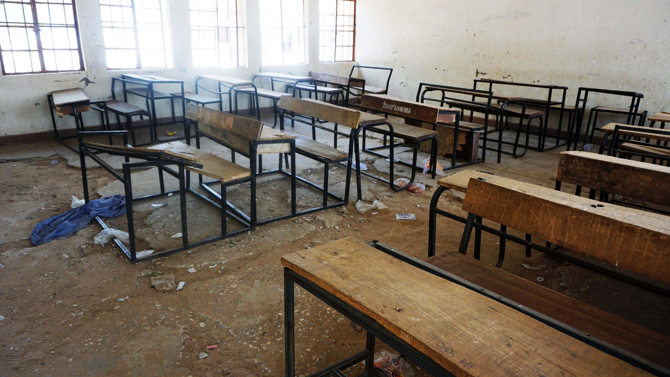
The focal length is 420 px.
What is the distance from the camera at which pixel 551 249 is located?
1.69m

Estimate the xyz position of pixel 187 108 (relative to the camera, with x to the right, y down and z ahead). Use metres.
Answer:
(-1.33, -0.72, 3.81)

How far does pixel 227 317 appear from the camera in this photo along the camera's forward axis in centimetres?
212

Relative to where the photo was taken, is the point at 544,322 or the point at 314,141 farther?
the point at 314,141

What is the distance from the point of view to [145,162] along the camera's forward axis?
2.48 metres

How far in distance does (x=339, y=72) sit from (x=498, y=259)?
23.6 feet

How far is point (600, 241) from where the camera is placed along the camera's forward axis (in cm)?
138

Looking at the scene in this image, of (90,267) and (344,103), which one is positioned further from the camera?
(344,103)

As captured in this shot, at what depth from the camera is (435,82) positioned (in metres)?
8.09

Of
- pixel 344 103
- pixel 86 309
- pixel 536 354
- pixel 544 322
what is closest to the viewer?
pixel 536 354

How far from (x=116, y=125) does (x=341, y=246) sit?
19.0 ft

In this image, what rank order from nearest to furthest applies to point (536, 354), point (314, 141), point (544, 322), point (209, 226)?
point (536, 354) < point (544, 322) < point (209, 226) < point (314, 141)

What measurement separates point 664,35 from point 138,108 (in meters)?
6.75

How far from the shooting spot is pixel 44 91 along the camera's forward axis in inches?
217

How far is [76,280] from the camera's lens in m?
2.44

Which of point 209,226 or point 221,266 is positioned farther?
point 209,226

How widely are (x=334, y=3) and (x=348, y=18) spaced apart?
521mm

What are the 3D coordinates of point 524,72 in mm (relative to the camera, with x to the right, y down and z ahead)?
(3035, -1850, 6789)

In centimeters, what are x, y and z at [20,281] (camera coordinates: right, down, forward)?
(-180, 53, 242)

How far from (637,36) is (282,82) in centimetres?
530

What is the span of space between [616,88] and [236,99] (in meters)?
5.51

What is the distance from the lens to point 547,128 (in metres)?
6.75

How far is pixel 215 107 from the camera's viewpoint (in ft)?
22.5
